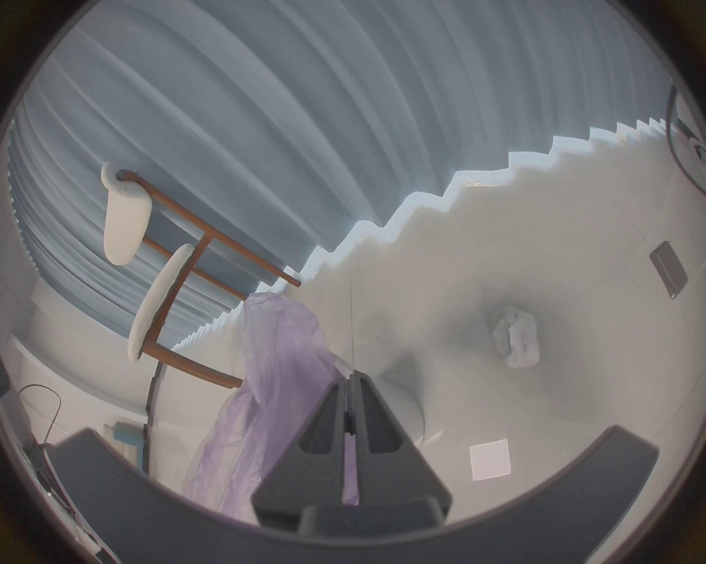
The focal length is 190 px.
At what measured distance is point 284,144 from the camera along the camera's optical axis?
449mm

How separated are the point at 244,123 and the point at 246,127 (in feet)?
0.041

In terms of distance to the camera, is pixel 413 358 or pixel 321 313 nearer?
pixel 413 358

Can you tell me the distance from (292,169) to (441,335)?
1.907 feet

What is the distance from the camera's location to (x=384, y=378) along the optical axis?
0.391 metres

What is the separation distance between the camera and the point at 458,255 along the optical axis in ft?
1.432

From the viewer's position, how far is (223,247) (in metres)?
0.675

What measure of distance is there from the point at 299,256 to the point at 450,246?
557mm

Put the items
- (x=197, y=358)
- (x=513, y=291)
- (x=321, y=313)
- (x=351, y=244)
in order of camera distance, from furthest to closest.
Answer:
(x=197, y=358) > (x=351, y=244) > (x=321, y=313) > (x=513, y=291)

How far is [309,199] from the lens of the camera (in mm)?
561

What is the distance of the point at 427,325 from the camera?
0.399m

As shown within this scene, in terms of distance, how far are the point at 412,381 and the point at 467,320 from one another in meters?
0.168

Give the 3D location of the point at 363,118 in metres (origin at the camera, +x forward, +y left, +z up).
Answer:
(0.415, -0.032, 0.440)

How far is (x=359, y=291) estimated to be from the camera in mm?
572

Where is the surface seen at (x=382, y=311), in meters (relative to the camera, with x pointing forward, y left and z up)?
(0.486, -0.079, -0.075)

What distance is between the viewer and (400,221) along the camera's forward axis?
2.070 ft

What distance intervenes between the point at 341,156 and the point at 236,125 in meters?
0.292

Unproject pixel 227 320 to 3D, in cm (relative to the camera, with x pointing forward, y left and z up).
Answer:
(109.8, 81.4, -24.3)

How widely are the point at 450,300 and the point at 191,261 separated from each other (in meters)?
0.735

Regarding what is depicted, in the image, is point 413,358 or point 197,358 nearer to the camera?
point 413,358

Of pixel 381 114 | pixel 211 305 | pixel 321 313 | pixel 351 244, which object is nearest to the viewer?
pixel 381 114

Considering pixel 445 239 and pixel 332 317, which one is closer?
pixel 445 239

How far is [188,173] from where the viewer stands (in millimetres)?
413
